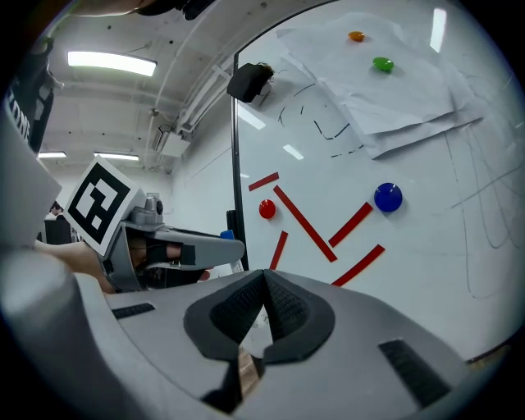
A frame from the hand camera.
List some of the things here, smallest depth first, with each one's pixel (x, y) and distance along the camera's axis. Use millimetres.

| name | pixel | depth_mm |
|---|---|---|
| red strip | [366, 208] | 112 |
| red strip | [362, 262] | 113 |
| red strip | [307, 226] | 156 |
| red strip | [283, 237] | 179 |
| red round magnet | [267, 207] | 186 |
| red strip | [274, 176] | 187 |

